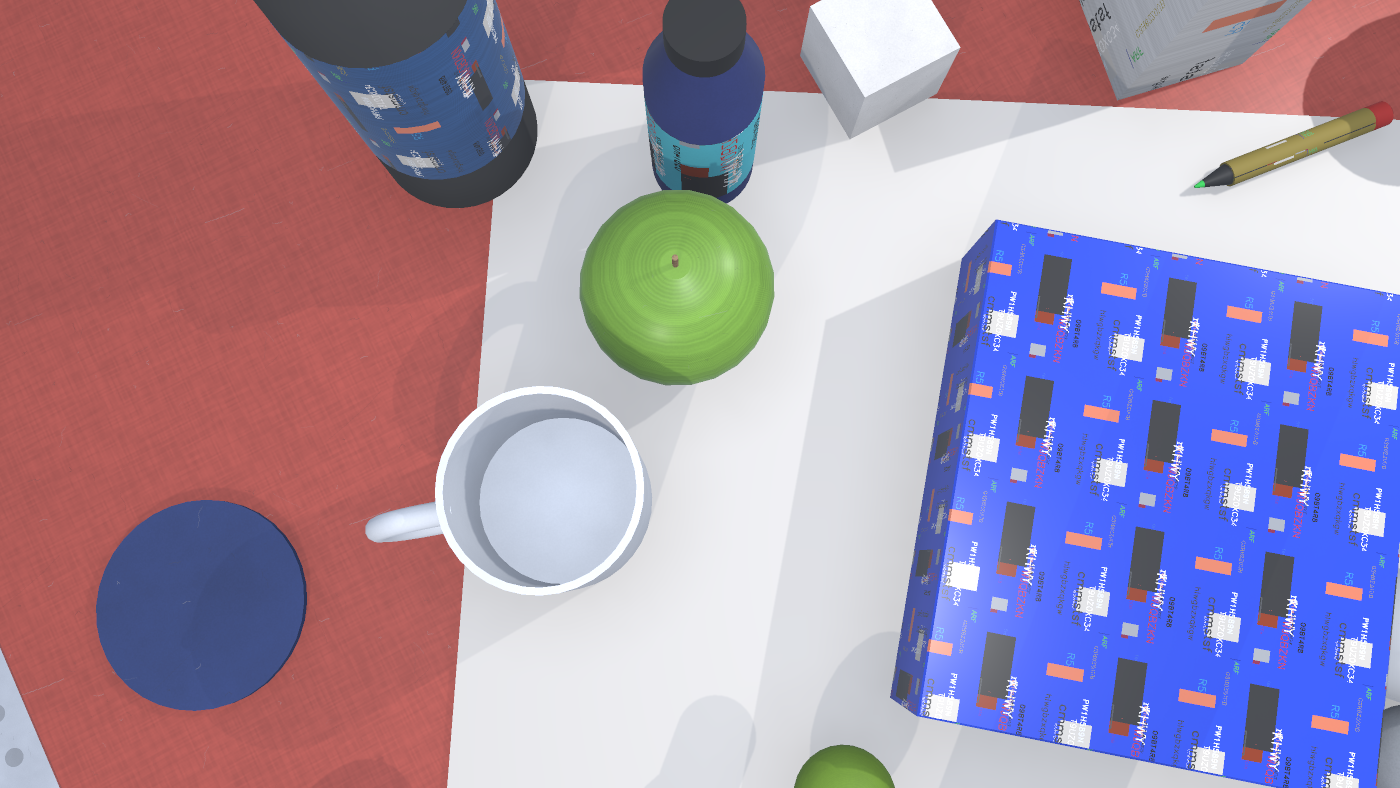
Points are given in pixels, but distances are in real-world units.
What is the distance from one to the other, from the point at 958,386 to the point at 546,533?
192 mm

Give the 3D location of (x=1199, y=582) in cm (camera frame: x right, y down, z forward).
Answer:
(19.7, 7.4, 43.8)

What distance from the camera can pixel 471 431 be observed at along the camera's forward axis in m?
0.440

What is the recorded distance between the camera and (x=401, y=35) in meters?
0.362

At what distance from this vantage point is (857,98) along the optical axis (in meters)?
0.491

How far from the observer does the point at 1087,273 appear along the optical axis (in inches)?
17.98

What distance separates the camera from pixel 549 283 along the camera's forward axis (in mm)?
519

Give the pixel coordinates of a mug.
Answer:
(534, 494)

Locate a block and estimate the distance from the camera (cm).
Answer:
(876,57), 48.5 cm

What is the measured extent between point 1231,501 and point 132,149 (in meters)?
0.518

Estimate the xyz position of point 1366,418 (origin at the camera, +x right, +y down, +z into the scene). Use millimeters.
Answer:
(269, 10, 448)

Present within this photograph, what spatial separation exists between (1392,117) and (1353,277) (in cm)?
7.8

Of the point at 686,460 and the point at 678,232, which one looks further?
the point at 686,460

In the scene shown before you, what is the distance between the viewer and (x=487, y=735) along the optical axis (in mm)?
488

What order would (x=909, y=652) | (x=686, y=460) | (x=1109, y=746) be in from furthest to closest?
(x=686, y=460)
(x=909, y=652)
(x=1109, y=746)

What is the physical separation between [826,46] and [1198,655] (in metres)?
0.299

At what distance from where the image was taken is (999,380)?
45.0 centimetres

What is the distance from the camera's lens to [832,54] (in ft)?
1.617

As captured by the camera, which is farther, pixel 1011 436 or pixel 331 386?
pixel 331 386
